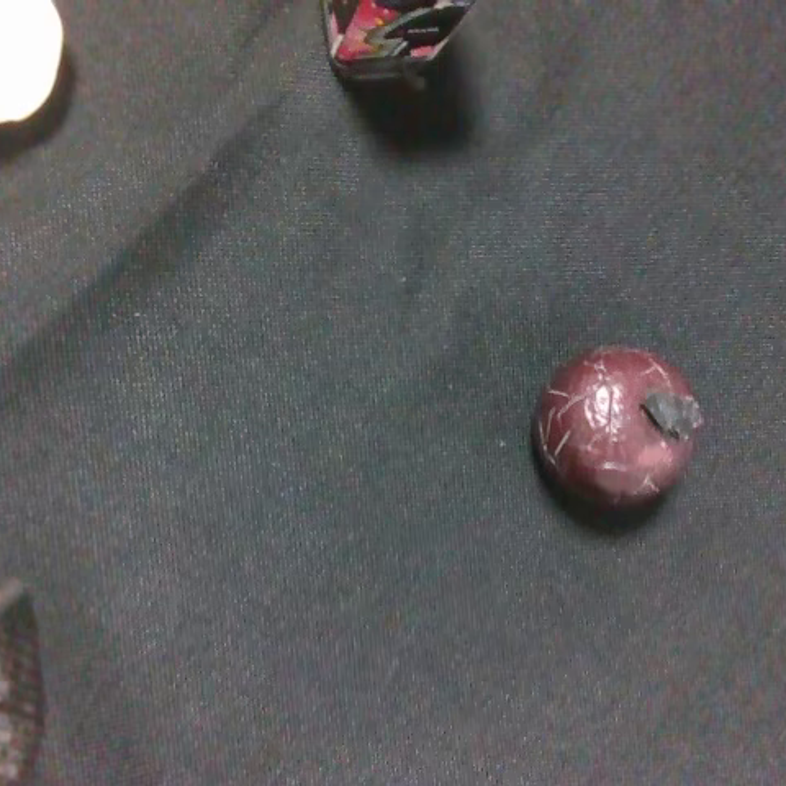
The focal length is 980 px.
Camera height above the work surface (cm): 36.9
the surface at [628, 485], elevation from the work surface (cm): 4.3
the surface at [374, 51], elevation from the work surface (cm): 2.7
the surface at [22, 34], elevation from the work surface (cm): 1.7
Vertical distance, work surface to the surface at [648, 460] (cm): 4.8
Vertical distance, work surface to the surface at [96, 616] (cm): 0.0
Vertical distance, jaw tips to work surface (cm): 25.4
